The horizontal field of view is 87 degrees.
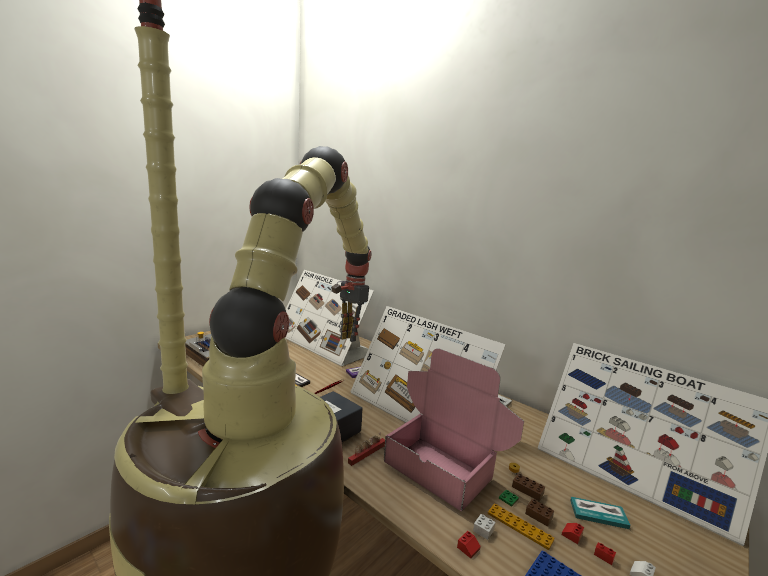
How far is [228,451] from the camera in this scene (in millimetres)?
648

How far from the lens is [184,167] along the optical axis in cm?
151.9

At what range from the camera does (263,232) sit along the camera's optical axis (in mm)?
703

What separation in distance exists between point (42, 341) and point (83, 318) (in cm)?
12.7

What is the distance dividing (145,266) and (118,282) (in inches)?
4.05

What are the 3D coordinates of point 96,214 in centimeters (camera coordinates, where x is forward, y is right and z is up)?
(134.5, -95.4, 24.4)

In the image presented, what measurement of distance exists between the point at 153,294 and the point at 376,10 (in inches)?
52.55

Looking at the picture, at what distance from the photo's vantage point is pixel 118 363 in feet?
4.904

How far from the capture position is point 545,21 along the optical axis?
43.47 inches

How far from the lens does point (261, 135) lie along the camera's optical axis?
5.648ft

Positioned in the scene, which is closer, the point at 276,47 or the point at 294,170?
the point at 294,170

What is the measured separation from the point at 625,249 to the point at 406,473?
0.794 meters

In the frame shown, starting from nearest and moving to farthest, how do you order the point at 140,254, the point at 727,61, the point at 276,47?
the point at 727,61 < the point at 140,254 < the point at 276,47

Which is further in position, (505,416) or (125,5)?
(125,5)

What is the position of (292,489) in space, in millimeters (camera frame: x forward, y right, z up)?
(622, -140, -309)

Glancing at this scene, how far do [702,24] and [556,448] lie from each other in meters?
1.043

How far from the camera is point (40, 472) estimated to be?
138.5cm

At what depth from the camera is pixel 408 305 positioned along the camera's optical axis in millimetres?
1573

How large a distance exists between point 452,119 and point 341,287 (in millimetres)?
661

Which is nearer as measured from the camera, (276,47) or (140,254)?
(140,254)

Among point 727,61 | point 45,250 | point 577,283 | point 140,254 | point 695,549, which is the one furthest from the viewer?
point 140,254

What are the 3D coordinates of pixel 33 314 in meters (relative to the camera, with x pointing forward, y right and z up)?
(1.278, -1.106, -0.084)

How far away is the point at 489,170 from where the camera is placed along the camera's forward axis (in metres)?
1.273
